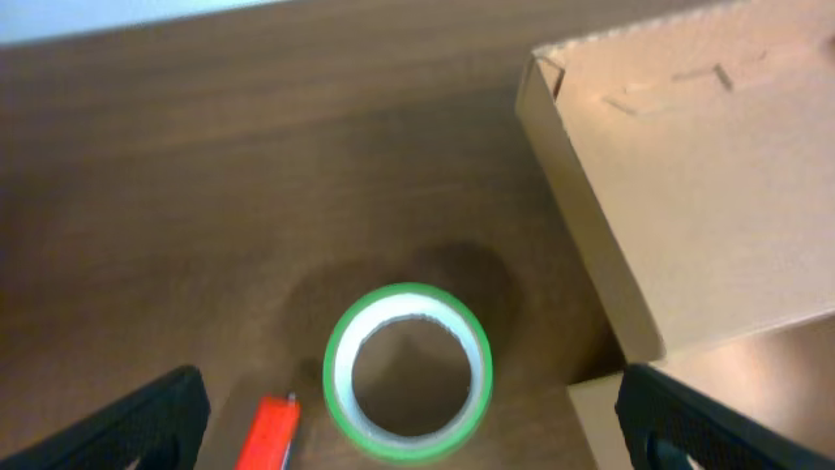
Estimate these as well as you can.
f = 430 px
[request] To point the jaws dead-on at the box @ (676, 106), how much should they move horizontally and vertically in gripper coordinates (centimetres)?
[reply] Right 13.4 centimetres; up 3.7 centimetres.
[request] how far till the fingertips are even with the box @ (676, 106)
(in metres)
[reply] 0.154 metres.
